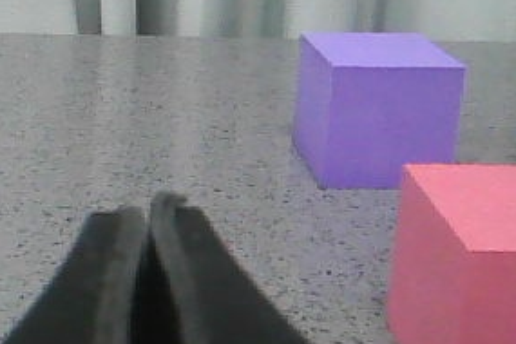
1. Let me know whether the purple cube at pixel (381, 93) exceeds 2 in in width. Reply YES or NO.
YES
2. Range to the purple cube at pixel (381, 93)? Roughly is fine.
Approx. 16 in
